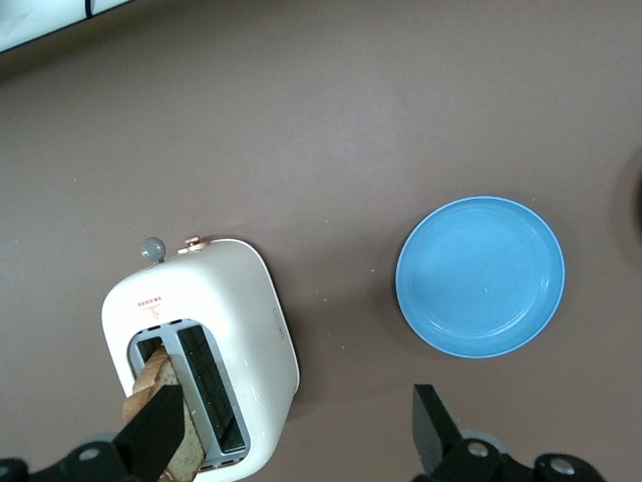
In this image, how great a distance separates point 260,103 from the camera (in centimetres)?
47.4

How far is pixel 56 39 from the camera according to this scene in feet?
1.582

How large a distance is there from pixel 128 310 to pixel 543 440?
0.534m

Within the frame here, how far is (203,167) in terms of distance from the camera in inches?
19.34

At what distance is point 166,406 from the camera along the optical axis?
13.4cm

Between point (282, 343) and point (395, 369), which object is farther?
point (395, 369)

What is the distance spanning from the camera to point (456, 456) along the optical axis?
4.00 inches

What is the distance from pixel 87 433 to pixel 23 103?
18.27 inches

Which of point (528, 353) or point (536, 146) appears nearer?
point (536, 146)

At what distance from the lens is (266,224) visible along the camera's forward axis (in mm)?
497

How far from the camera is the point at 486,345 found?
48.5 centimetres

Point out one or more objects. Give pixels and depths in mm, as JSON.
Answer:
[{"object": "white toaster", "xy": [226, 312], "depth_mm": 351}, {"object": "empty blue plate", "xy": [480, 276], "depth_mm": 481}]

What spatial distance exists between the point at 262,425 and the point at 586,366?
415 millimetres

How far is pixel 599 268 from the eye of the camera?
1.555 ft

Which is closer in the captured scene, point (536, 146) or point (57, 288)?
point (536, 146)

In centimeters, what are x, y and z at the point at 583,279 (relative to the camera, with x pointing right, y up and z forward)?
(32.1, -4.3, 47.7)

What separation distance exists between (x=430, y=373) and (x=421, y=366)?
0.61 inches

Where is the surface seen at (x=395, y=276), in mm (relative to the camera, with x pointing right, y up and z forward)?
(86, -38, 468)
